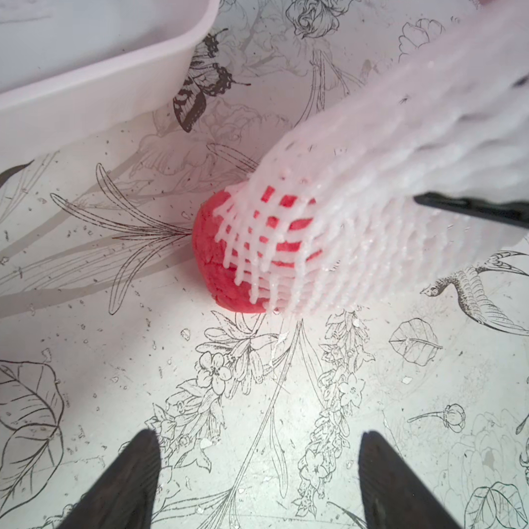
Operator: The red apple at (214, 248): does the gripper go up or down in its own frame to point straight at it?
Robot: up
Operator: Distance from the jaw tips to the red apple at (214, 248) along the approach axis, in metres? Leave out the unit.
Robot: 0.08
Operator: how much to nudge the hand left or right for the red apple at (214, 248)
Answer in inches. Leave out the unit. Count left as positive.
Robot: +1
